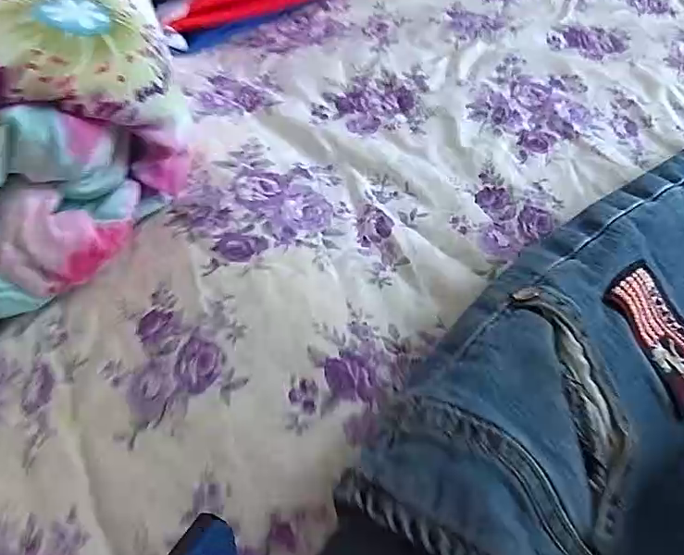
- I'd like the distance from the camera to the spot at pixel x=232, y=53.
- From the lens, the spot at pixel x=232, y=53 is about 0.33m away.
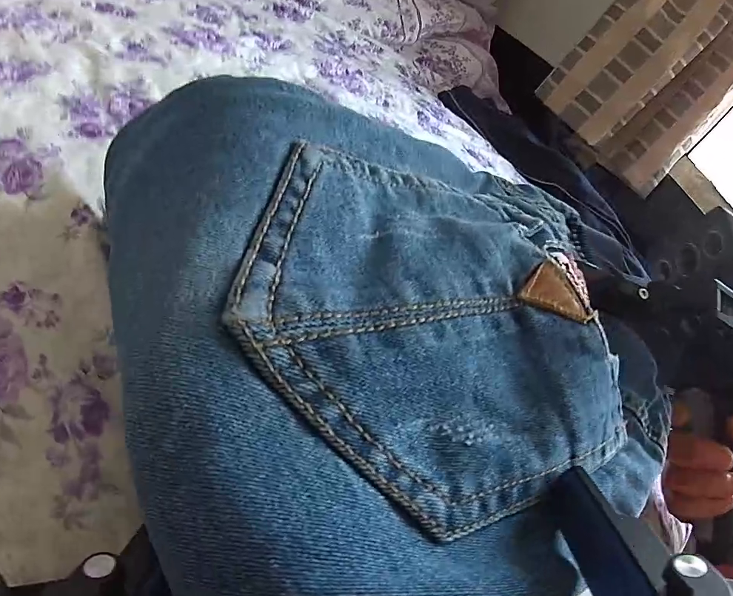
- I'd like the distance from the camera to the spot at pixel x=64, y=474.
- From the lens, the spot at pixel x=64, y=474 is about 0.09m away.
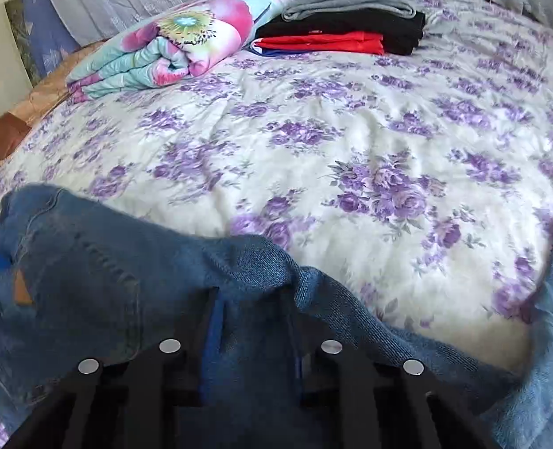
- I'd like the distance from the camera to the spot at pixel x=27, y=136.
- From the lens, the spot at pixel x=27, y=136 is about 0.39m away.
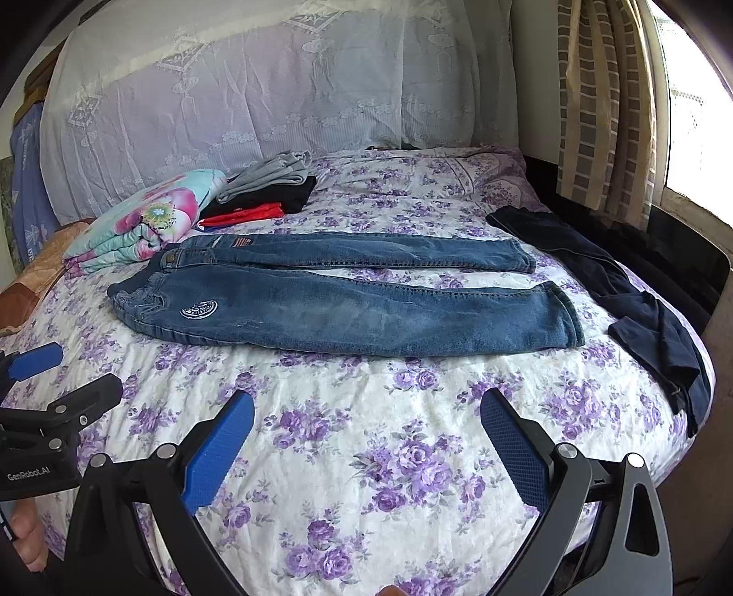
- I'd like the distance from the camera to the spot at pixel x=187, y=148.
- From the lens, the spot at pixel x=187, y=148 is about 0.68m away.
